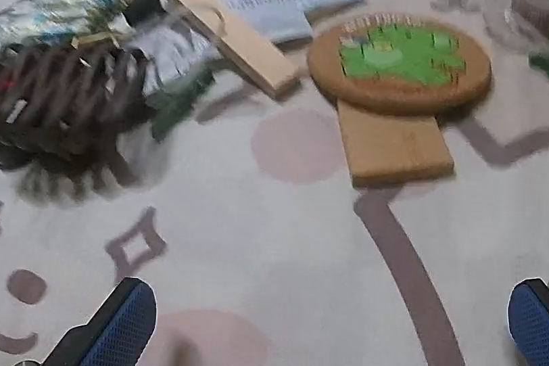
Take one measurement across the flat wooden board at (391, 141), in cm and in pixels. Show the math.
Physical size ≈ 4.2 cm
Edges: (343, 144), (443, 138)
Apparent size = √((443 - 343)² + (144 - 138)²) = 100 px
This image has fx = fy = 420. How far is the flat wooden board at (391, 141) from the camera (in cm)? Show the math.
Distance from the camera = focal length × physical size / apparent size = 420 × 4.2 / 100 = 17.6 cm
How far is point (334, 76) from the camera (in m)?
0.20
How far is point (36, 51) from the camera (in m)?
0.17
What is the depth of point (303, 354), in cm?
11.8
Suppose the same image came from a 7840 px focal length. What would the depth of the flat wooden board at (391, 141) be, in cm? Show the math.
Distance from the camera = focal length × physical size / apparent size = 7840 × 4.2 / 100 = 329.3 cm
